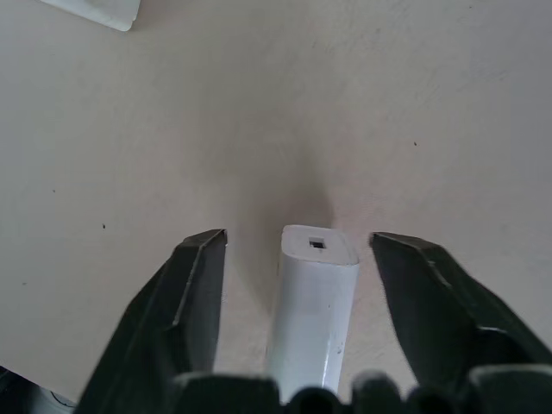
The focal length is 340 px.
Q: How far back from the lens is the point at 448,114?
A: About 122mm
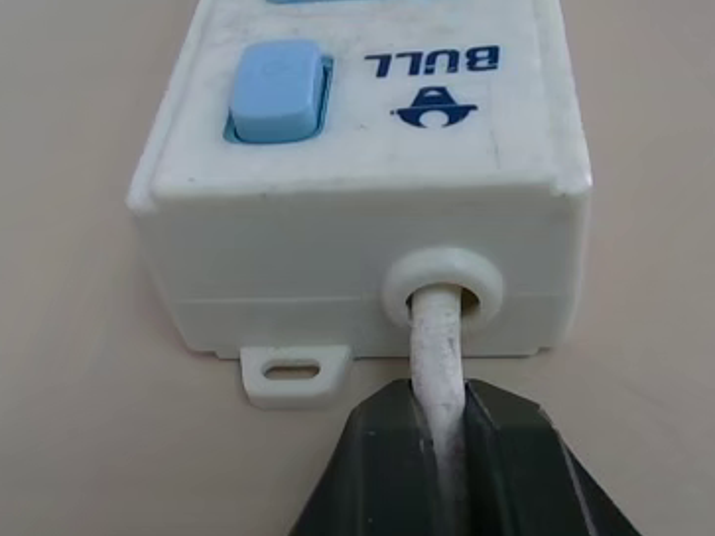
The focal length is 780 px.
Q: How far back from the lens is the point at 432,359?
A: About 94mm
